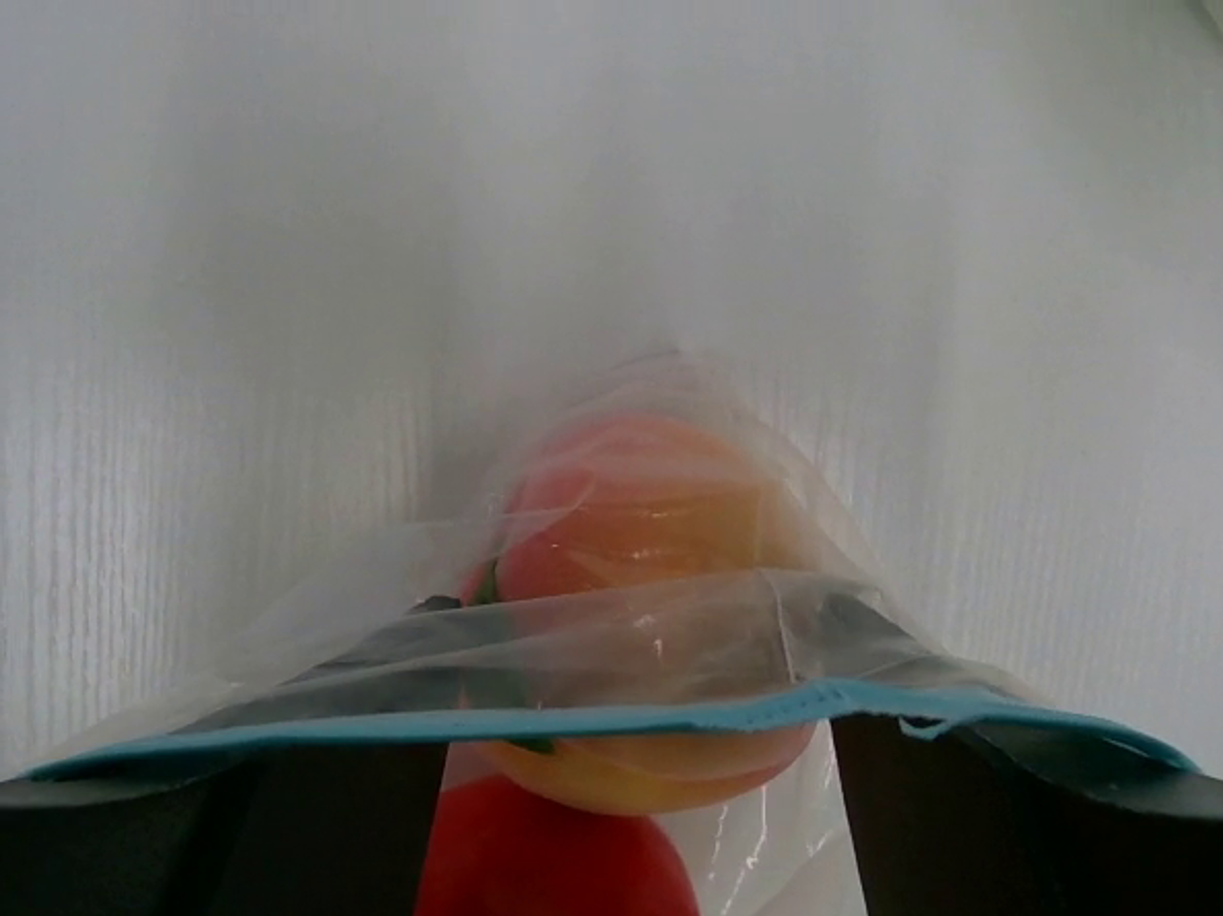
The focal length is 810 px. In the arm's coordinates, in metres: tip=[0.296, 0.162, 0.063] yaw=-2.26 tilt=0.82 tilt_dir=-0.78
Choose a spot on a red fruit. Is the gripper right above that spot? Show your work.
Red fruit: pixel (547, 898)
Spot straight below the gripper: (621, 572)
Gap right in the image ≈ -0.018 m
Gap up in the image ≈ -0.057 m
Image right, in the arm's axes = (cos(yaw), sin(yaw)) = (cos(-2.26), sin(-2.26)) = (-0.636, -0.772)
Image up, in the arm's axes = (-sin(yaw), cos(yaw)) = (0.772, -0.636)
Move = gap right · image right + gap up · image up = -0.018 · (-0.636, -0.772) + (-0.057) · (0.772, -0.636) = (-0.033, 0.050) m
Goal = tip + move = (0.296, 0.162) + (-0.033, 0.050) = (0.263, 0.212) m
Distance to move = √((-0.033)² + 0.050²) = 0.060 m
Lined up (within 0.02 m)? 0.060 ≥ 0.02, so no
